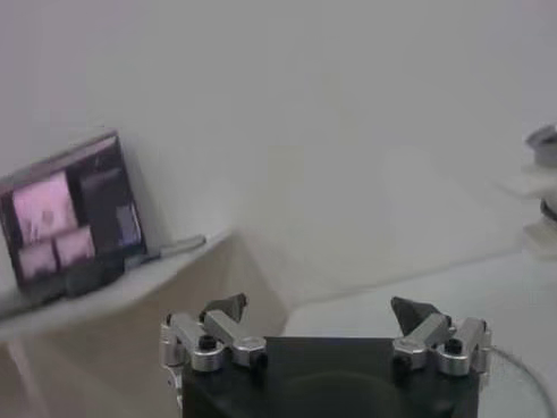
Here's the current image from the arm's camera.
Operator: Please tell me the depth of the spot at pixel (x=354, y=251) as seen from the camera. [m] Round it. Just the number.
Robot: 0.71
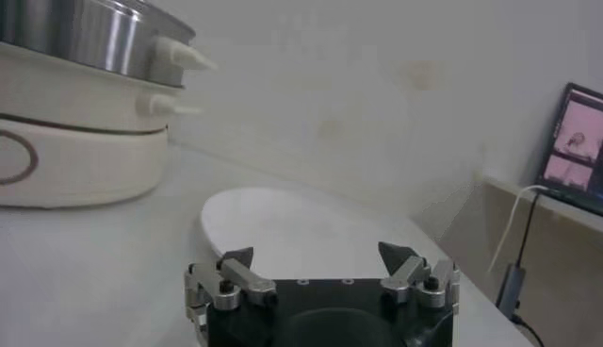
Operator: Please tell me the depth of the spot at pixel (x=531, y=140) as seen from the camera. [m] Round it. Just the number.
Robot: 0.75
